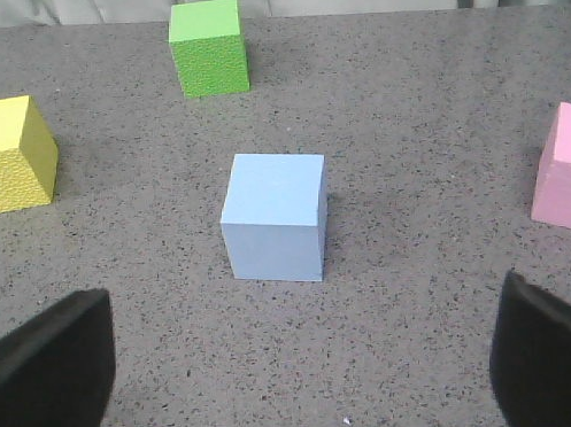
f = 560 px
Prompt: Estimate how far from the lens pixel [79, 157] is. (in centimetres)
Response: 48.2cm

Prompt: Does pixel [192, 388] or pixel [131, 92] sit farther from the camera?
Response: pixel [131, 92]

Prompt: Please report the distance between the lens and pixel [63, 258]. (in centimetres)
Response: 41.1cm

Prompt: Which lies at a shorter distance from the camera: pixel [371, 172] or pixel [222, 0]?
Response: pixel [371, 172]

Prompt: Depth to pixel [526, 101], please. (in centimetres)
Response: 47.4cm

